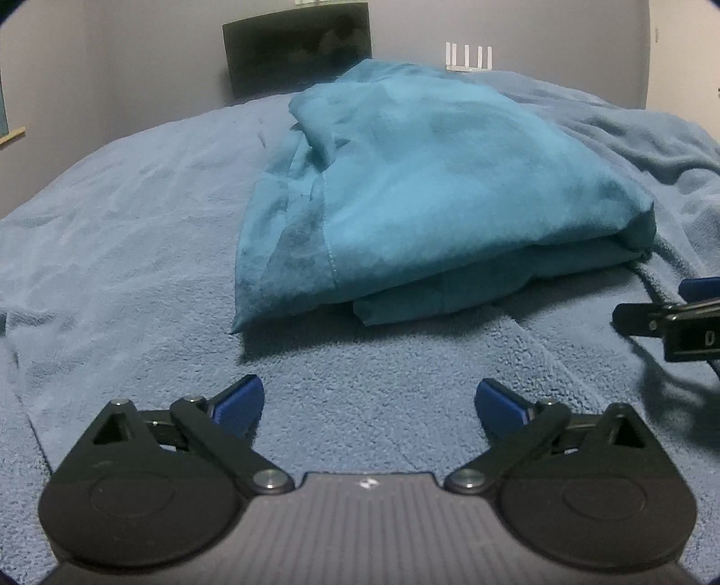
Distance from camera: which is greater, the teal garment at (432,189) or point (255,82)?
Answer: Point (255,82) is the farther one.
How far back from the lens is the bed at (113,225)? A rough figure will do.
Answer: Roughly 28 centimetres.
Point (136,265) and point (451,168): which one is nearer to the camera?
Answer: Point (451,168).
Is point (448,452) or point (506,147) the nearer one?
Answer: That would be point (448,452).
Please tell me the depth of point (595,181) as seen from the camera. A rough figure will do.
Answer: Looks like 17 centimetres.
